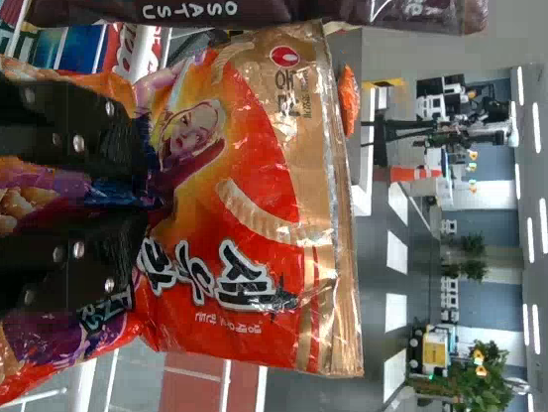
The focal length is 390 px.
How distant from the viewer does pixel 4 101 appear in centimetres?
11.1

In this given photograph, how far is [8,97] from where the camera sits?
0.110 m

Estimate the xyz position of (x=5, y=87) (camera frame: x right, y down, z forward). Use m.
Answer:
(-0.076, -0.033, 0.109)

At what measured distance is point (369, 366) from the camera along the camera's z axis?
4232 mm

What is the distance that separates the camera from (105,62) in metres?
0.258

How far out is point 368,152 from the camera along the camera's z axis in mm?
2174

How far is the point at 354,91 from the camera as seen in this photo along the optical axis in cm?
121.2

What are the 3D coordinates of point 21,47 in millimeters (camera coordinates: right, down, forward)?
(-149, -94, 228)

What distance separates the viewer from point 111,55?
26.0cm

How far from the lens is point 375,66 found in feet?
6.618

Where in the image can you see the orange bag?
[245, 207]
